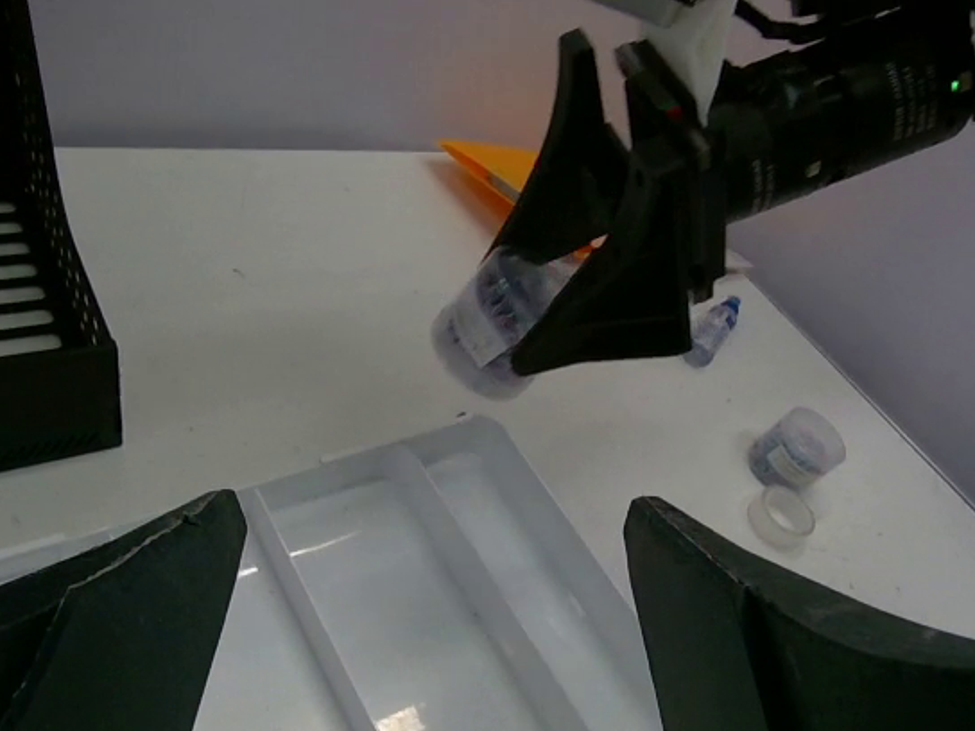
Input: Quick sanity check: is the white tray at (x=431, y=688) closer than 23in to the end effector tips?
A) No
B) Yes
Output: B
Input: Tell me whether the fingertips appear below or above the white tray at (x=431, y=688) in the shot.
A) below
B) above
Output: B
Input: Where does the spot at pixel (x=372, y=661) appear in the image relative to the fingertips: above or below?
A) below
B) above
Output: A
